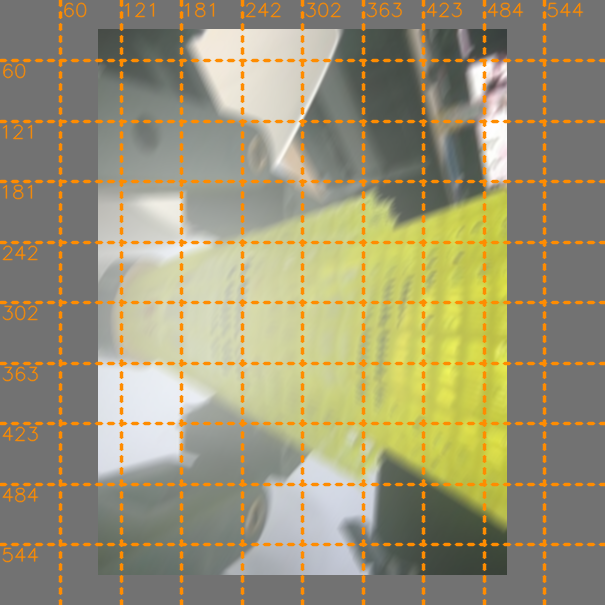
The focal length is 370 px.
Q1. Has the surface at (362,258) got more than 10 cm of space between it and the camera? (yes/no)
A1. no

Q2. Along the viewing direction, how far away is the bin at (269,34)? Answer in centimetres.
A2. 26.8 cm

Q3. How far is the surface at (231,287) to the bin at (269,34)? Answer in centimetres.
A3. 27.7 cm

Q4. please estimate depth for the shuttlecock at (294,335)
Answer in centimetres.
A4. 6.5 cm

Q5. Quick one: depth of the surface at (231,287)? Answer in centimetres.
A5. 7.4 cm

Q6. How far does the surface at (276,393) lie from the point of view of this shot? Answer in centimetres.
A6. 7.0 cm

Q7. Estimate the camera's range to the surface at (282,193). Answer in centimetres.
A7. 8.2 cm

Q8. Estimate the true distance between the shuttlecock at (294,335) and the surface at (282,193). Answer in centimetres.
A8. 3.4 cm

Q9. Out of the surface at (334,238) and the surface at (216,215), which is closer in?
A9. the surface at (334,238)

